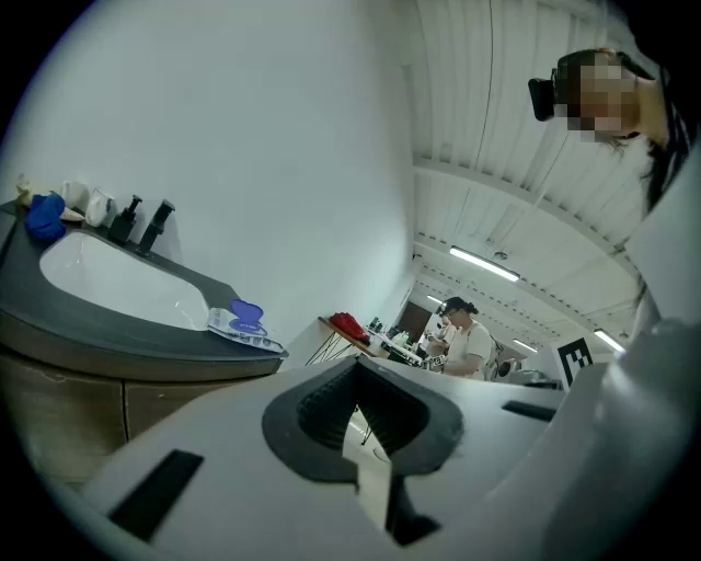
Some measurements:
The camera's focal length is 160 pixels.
Judging by eye, the spot at (405, 203) is 2.09 m from the camera.
Judging by eye, the spot at (241, 347) is 0.34 m from the camera.
Judging by eye, the spot at (485, 233) is 2.13 m from the camera.
Judging by eye, the spot at (399, 153) is 1.40 m from the camera.
